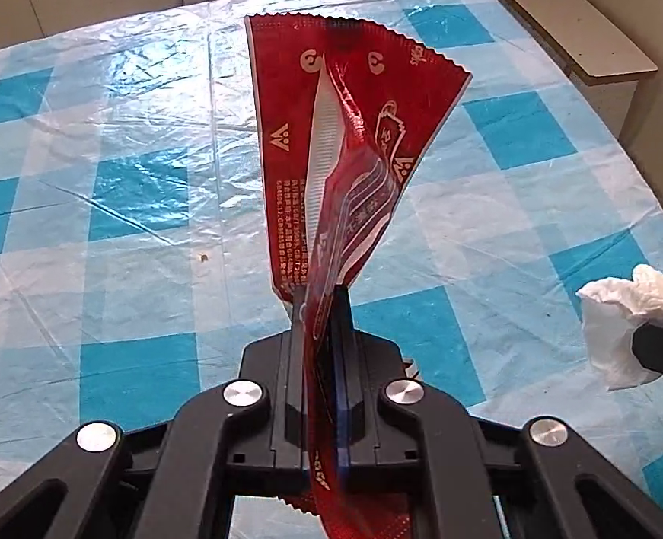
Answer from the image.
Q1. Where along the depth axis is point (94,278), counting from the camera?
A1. 0.203 m

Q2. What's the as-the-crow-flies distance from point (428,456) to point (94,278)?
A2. 0.186 m

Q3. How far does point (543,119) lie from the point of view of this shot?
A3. 0.255 m

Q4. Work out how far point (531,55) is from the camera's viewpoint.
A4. 0.286 m

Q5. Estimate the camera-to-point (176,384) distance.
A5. 0.180 m

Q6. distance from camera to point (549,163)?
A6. 0.237 m

